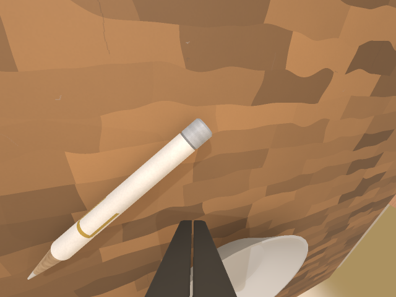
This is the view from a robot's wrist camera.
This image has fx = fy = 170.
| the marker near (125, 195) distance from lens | 3 inches |
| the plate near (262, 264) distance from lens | 8 inches |
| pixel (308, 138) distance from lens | 5 inches |
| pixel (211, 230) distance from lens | 5 inches |
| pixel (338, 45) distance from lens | 4 inches |
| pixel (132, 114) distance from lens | 3 inches |
